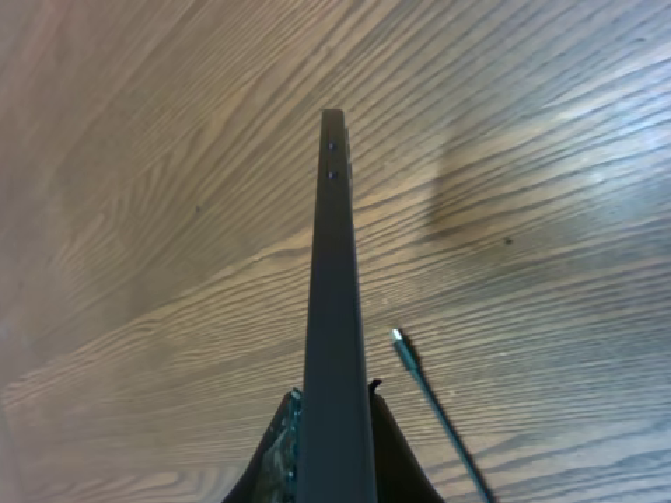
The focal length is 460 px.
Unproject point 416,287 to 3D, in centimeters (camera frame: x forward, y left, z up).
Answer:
(28.2, -5.1, -2.3)

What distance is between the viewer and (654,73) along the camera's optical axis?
0.20 m

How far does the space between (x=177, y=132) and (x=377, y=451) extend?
389 millimetres

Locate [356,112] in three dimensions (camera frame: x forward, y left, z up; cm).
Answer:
(29.2, -1.4, 8.9)

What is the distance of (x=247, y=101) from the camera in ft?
1.14

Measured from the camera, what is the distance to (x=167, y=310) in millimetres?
442

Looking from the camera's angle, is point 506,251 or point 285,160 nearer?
point 506,251

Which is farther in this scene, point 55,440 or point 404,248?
point 55,440

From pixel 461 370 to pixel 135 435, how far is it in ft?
1.33

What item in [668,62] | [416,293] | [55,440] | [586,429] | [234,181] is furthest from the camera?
[55,440]

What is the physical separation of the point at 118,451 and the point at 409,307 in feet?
1.44

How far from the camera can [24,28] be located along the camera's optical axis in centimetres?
54.2

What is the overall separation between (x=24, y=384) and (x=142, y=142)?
0.48m

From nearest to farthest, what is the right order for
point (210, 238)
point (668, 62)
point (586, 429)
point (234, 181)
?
point (668, 62), point (586, 429), point (234, 181), point (210, 238)

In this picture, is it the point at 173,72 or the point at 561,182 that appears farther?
the point at 173,72

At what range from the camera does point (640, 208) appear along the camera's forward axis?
0.681ft

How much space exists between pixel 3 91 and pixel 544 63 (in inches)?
26.57

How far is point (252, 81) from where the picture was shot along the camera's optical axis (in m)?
0.34

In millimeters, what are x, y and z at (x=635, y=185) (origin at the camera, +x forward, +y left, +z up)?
(208, -141, 31)

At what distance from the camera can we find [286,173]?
333 mm

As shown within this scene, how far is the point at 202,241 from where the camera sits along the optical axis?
1.311 feet

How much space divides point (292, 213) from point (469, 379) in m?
0.17

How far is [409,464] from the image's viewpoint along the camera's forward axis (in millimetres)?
64
